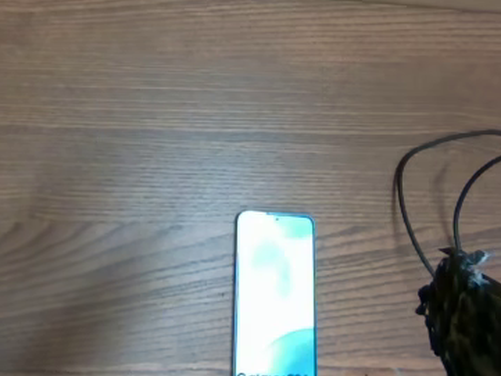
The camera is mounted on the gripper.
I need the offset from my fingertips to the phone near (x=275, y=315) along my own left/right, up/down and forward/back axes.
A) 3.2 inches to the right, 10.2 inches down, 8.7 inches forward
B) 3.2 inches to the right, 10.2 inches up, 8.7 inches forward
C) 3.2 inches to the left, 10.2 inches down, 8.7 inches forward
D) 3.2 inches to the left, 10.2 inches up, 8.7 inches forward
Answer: A) 3.2 inches to the right, 10.2 inches down, 8.7 inches forward
